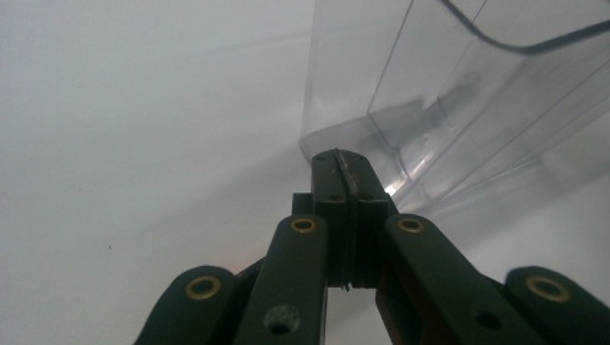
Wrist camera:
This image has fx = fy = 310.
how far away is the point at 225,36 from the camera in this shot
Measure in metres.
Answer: Around 0.190 metres.
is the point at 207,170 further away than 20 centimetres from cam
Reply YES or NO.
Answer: NO.
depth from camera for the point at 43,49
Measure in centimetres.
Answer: Around 16.6 centimetres.
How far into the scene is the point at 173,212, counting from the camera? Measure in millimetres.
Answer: Around 131 millimetres.
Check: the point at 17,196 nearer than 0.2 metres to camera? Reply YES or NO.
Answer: YES.
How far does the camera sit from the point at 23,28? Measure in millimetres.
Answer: Around 172 millimetres.
